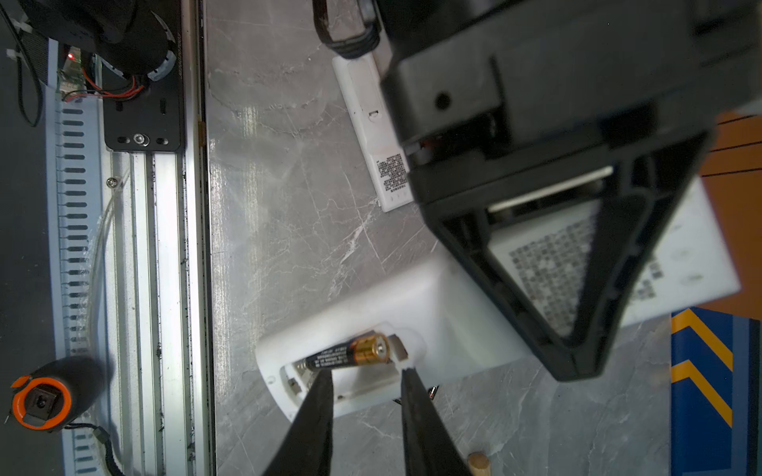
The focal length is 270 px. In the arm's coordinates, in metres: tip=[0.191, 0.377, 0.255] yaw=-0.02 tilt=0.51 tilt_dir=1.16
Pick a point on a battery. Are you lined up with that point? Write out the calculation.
Battery: at (363, 351)
Where the gripper would land: (362, 366)
Error right in the image ≈ 0.000 m
Error up in the image ≈ 0.006 m
Image right, in the arm's axes = (cos(yaw), sin(yaw)) = (cos(-0.02), sin(-0.02)) = (1.000, -0.020)
Image up, in the arm's axes = (-sin(yaw), cos(yaw)) = (0.020, 1.000)
Move = error right · image right + error up · image up = 0.000 · (1.000, -0.020) + 0.006 · (0.020, 1.000) = (0.000, 0.006) m
Goal = tip + move = (0.191, 0.377) + (0.000, 0.006) = (0.191, 0.383) m
Length of the move = √(0.000² + 0.006²) = 0.006 m
Lined up (within 0.02 m)? 0.006 < 0.02, so yes
